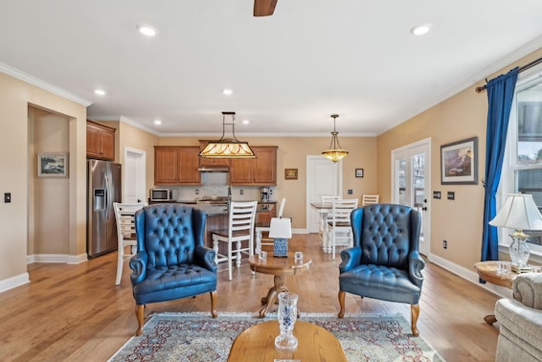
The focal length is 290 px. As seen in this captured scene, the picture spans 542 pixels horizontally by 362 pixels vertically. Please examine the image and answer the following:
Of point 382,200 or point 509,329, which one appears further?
point 382,200

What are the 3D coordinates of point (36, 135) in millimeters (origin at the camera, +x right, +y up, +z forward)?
(-3794, 732, 4833)

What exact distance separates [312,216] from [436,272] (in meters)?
3.69

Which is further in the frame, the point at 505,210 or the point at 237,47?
the point at 237,47

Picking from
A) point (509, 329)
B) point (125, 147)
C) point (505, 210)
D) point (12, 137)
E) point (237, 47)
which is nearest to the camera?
point (509, 329)

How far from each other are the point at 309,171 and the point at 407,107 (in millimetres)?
2990

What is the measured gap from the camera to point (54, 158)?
4.79 m

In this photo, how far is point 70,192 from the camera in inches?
187

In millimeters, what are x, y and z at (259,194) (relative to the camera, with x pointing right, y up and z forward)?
(-304, -375, 7592)

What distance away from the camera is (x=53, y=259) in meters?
4.77

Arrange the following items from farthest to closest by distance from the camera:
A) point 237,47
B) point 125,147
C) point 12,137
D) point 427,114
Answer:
1. point 125,147
2. point 427,114
3. point 12,137
4. point 237,47

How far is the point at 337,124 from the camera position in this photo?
256 inches

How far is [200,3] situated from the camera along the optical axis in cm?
232

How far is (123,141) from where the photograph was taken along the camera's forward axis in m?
6.04

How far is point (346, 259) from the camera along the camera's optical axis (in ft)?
9.08

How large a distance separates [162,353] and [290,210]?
18.2 feet

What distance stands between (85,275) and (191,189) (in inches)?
148

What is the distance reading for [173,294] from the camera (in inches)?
101

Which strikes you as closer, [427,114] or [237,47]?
[237,47]

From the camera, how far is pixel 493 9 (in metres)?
2.30

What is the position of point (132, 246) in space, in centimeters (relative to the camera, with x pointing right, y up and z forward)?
(-194, -93, 409)

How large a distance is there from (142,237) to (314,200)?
204 inches

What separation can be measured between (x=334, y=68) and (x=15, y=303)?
4.44 meters
